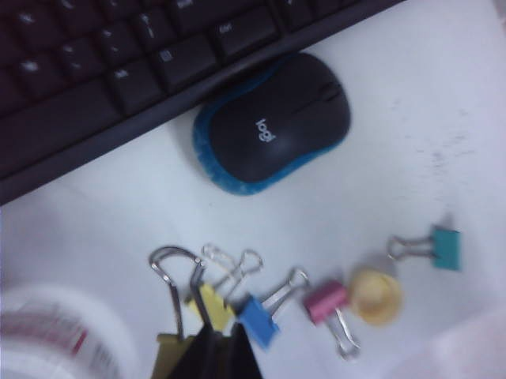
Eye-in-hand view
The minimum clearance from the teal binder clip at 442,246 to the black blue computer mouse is 7.7 cm.
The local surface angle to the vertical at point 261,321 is 64 deg.
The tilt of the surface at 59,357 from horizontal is 86 deg.
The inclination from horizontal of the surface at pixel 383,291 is 13 deg.
